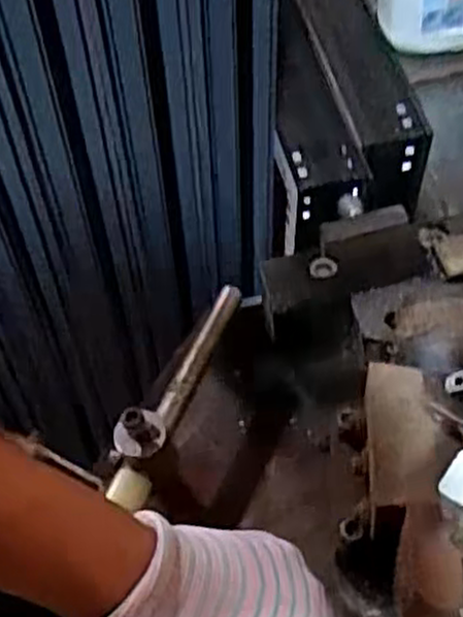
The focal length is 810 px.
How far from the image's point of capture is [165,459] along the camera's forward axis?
0.468 m

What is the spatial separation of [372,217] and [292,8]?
13.34 inches

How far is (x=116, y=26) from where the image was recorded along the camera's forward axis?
0.658 m

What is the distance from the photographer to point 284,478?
1.643 feet

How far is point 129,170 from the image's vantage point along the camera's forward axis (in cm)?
77.2

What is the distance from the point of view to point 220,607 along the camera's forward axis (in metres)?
0.344

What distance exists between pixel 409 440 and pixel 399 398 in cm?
2.5

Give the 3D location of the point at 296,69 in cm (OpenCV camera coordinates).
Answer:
(6.8, -23.8, 84.1)

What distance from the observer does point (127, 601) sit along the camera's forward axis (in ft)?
1.089

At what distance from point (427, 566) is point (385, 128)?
496mm

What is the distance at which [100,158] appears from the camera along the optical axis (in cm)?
73.6

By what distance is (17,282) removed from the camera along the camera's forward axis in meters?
0.790

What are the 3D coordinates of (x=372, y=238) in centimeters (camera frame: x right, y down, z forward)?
(9.6, -4.6, 54.5)

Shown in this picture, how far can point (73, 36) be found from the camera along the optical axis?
2.106 feet

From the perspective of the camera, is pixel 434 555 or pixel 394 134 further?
pixel 394 134

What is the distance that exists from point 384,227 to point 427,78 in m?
0.427

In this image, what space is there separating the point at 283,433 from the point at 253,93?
342 millimetres

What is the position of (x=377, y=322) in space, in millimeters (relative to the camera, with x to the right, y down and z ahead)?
(92, 10, 501)

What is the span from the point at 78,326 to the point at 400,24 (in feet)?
1.583
